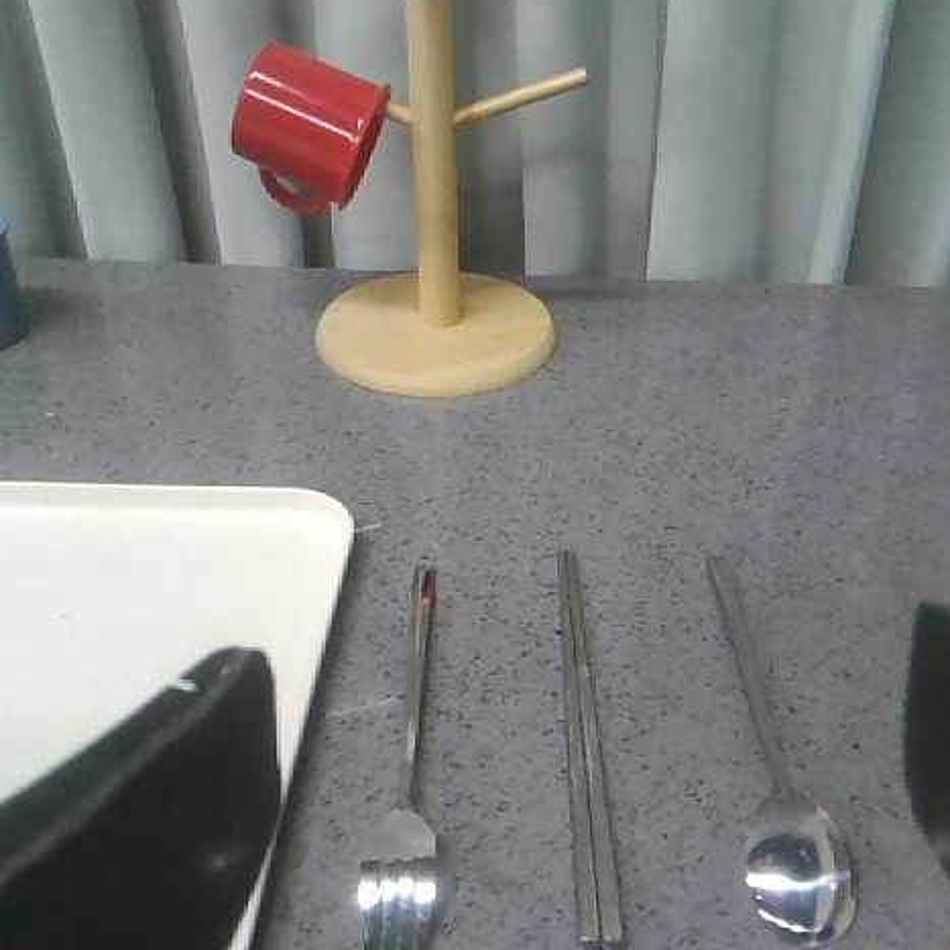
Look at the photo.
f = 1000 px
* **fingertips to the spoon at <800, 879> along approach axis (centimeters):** 16.7
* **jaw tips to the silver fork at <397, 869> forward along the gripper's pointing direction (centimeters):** 16.2
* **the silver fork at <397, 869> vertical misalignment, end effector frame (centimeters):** down by 17.8
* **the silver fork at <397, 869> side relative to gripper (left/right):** left
